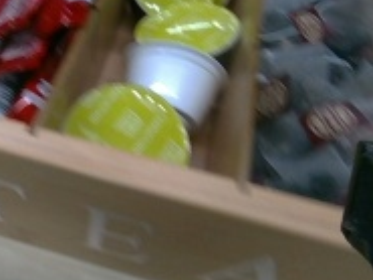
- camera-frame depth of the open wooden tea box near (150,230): 15.6 cm
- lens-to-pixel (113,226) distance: 15.8 cm
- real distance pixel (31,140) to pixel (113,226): 4.5 cm
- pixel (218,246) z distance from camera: 15.6 cm
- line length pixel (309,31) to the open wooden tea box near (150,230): 13.0 cm
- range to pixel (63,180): 14.0 cm
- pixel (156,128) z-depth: 18.6 cm
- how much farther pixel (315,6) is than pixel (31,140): 10.4 cm
